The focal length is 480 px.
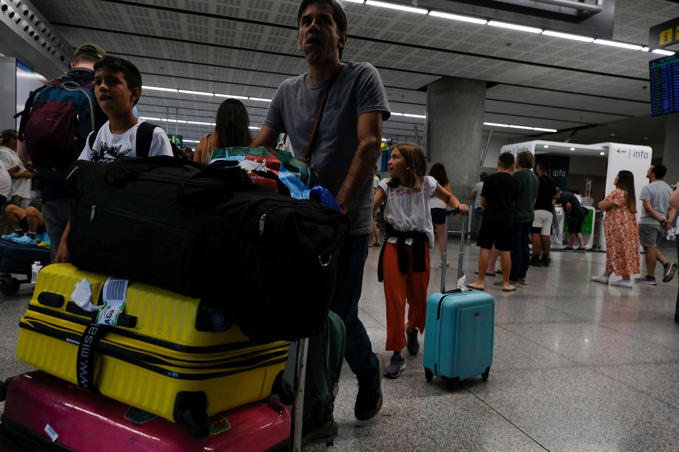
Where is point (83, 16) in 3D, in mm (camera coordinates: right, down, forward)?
(-4751, -3898, 8840)

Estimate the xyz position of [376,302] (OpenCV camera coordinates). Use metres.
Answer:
(0.38, 0.77, 4.87)

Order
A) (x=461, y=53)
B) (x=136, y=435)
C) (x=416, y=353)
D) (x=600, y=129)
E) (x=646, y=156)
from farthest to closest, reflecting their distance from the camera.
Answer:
(x=600, y=129)
(x=646, y=156)
(x=461, y=53)
(x=416, y=353)
(x=136, y=435)

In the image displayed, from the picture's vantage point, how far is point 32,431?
53.3 inches

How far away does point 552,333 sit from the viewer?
407 cm

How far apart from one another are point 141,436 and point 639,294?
22.9 ft

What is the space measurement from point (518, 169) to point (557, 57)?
4726 millimetres

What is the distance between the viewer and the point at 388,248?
314cm

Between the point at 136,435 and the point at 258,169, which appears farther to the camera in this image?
the point at 258,169

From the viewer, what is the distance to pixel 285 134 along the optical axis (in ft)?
9.21

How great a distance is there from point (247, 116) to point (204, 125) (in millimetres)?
19714

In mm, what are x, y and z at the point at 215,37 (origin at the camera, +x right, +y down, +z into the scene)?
(-2524, -3838, 9719)

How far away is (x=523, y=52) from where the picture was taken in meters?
9.92

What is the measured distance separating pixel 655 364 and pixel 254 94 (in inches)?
532

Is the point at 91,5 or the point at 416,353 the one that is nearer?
the point at 416,353

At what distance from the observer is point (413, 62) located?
10.9m

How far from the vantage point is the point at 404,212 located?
10.4 feet

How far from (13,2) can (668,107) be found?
11.0 metres

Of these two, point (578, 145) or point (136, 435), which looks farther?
point (578, 145)

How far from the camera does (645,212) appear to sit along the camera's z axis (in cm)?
722

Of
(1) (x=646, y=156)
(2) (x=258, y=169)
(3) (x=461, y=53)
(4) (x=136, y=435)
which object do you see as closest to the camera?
(4) (x=136, y=435)

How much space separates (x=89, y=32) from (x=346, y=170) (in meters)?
10.1

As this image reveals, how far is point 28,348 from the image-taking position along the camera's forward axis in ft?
4.69
